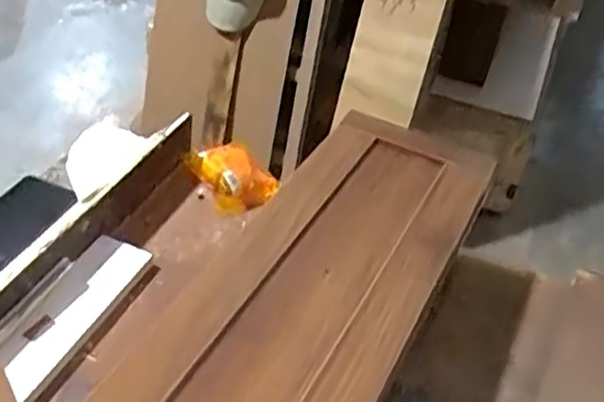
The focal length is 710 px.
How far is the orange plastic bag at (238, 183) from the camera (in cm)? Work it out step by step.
Opposite edges: (212, 147), (257, 207)
Real size ~ 9.0 cm
Apparent size = sqrt((257 - 212)**2 + (207 - 147)**2) = 75 px
Distance from the camera = focal length * real size / apparent size = 710 * 9.0 / 75 = 85.2 cm
